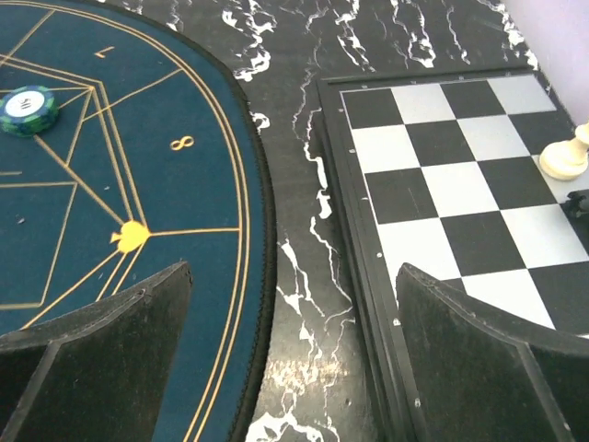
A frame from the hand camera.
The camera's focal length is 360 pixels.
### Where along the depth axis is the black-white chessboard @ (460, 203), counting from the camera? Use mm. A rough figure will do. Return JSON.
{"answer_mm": 204}

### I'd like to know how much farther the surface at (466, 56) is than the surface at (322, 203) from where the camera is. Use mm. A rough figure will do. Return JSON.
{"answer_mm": 76}

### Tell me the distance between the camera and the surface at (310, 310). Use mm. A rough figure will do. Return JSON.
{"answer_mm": 213}

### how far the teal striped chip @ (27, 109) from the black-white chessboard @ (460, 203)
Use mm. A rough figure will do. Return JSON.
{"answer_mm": 308}

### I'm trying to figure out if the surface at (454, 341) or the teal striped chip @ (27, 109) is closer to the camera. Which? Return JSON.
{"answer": "surface at (454, 341)"}

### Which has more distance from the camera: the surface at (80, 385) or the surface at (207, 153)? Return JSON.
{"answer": "surface at (207, 153)"}

